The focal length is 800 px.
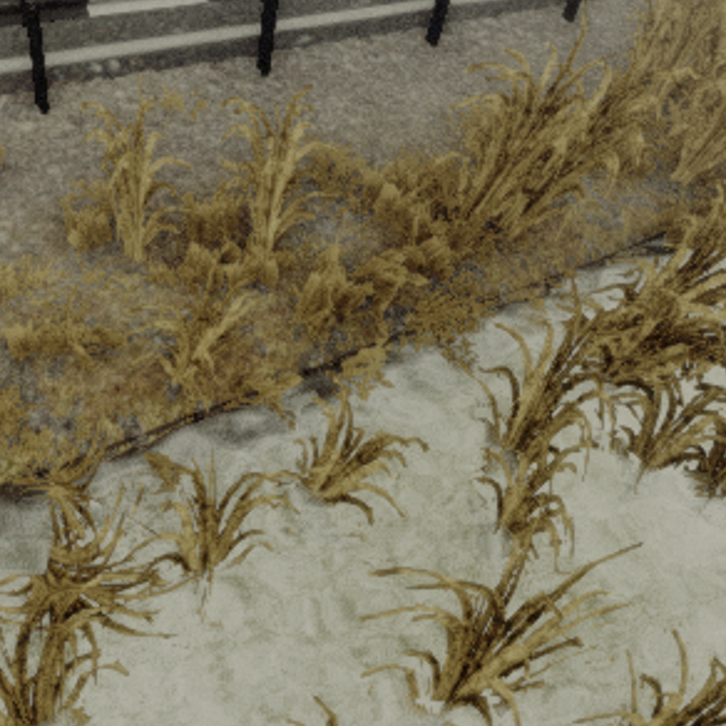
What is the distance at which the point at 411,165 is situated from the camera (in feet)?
19.3

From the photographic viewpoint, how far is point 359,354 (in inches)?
201

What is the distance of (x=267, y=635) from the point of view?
4682mm

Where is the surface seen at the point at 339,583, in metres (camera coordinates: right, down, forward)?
(-0.16, 1.33, 4.98)

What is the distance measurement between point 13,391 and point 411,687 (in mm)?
2473

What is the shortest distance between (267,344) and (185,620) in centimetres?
173

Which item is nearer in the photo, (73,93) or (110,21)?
(73,93)

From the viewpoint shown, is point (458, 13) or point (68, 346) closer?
point (68, 346)

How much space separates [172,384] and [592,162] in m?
3.09

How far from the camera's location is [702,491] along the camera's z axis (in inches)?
215

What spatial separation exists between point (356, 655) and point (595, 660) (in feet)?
4.78

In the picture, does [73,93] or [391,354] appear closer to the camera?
[391,354]

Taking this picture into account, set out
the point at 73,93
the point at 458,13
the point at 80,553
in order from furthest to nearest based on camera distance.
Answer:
1. the point at 458,13
2. the point at 73,93
3. the point at 80,553

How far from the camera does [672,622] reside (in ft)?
17.3

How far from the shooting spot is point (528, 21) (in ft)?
29.0

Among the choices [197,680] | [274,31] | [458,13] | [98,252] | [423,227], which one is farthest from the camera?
[458,13]

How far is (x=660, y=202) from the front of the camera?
7119mm

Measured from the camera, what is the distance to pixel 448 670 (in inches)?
148

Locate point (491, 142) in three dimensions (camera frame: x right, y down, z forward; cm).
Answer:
(85, -150, 536)

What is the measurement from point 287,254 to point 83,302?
1367 mm

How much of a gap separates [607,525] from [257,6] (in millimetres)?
5725

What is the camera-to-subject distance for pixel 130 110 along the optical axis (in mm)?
6378

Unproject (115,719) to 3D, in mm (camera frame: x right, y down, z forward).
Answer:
(-1308, 1853, 4231)
